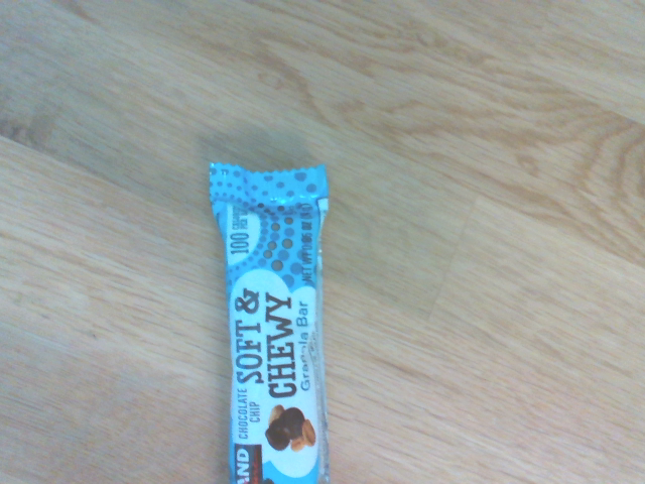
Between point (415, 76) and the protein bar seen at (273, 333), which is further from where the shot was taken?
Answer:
It would be point (415, 76).
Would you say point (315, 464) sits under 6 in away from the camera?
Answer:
No
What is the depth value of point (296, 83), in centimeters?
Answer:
It's 22 cm away.
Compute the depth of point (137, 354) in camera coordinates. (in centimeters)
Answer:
Somewhere near 21 cm.
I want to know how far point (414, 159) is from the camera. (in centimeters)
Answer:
Maybe 22 cm.
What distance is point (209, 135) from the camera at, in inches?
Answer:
Maybe 8 in.
